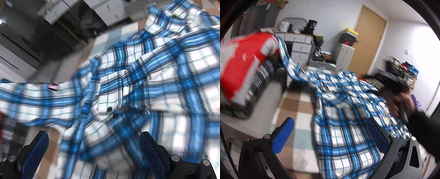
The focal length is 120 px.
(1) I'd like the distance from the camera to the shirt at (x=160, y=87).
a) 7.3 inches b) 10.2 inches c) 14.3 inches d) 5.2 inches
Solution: a
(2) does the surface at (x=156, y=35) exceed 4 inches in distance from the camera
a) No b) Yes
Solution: b
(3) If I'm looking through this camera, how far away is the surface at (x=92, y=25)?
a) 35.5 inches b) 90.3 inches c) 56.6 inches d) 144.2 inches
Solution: c
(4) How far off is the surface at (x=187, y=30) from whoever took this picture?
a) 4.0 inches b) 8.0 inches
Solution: b
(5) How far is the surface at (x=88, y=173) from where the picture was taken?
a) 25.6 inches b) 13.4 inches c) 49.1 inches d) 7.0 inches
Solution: d
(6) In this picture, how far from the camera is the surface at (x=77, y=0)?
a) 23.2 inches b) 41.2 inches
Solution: b
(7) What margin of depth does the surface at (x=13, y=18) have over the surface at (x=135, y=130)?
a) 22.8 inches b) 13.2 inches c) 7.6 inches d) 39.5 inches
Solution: d
